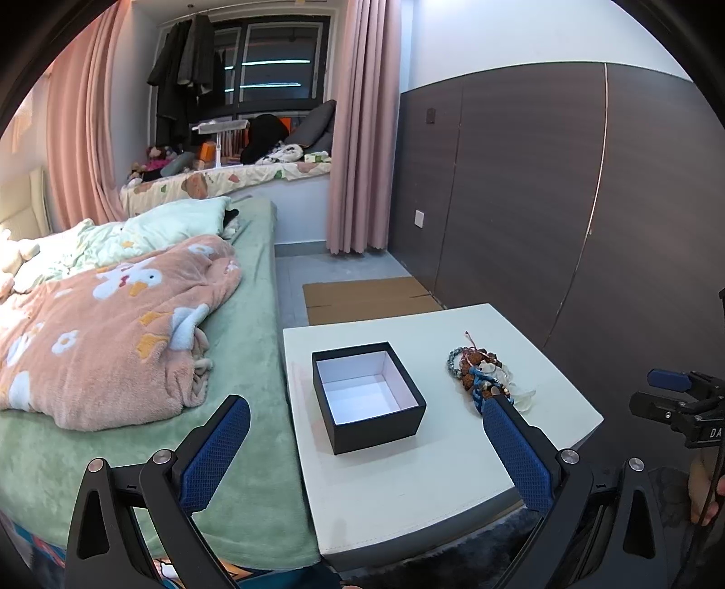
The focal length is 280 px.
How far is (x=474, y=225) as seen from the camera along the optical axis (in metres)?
1.091

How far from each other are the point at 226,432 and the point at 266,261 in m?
0.746

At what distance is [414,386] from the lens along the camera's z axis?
31.6 cm

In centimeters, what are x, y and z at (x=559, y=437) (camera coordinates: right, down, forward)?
(27.5, 17.3, 29.4)

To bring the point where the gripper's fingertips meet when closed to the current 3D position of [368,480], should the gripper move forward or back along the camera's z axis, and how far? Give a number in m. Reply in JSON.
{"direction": "forward", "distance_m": 0.132}

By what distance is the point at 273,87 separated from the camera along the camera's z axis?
184.4 cm

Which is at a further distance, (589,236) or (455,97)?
(455,97)

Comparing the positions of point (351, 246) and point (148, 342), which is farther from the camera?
point (351, 246)

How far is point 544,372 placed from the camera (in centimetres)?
40.8

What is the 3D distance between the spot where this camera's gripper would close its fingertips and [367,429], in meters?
0.168

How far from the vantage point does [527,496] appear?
0.204 ft

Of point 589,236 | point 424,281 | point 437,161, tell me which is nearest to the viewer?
point 589,236

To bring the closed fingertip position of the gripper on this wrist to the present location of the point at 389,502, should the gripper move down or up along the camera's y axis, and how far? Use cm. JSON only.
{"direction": "down", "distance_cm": 15.8}

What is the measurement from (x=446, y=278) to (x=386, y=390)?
1.106m

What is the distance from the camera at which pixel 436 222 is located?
4.508ft

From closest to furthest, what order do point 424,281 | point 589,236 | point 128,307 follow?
point 128,307 < point 589,236 < point 424,281

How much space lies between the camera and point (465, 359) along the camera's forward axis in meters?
0.399

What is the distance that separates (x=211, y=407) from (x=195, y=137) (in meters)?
2.494

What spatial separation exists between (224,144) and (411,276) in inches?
75.69

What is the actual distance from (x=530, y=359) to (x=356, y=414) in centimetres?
33.1

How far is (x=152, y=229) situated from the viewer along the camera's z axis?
69.7cm

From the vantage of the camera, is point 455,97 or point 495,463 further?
point 455,97

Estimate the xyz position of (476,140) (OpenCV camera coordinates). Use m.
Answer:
(0.475, -0.739, 0.944)

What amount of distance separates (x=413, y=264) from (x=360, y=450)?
1500 mm

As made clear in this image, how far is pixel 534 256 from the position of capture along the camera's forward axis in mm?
810

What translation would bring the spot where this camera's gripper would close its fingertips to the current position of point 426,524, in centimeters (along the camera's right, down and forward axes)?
(6.2, 17.5, 8.7)

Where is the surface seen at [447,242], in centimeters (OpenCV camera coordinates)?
(40.8, -36.2, 131.0)
